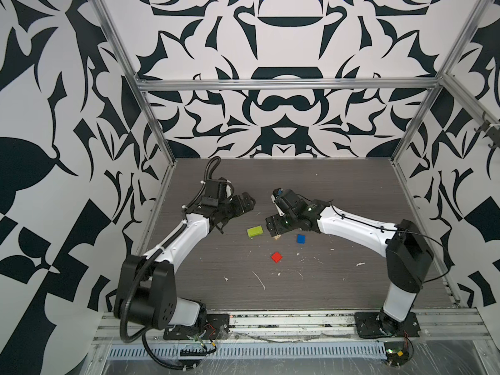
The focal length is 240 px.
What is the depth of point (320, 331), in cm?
74.5
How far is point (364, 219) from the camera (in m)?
0.548
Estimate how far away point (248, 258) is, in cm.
90.5
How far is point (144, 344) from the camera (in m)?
0.684
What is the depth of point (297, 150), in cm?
125.1
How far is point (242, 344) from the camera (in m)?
0.722
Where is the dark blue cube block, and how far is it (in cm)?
(302, 239), 94.9 cm
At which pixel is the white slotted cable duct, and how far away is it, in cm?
(321, 349), 71.6 cm
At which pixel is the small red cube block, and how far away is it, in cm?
(276, 257), 89.6 cm
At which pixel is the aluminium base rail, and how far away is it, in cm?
(250, 326), 76.5 cm
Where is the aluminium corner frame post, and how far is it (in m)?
(163, 139), 1.168 m
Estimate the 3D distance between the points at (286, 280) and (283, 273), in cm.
2.5
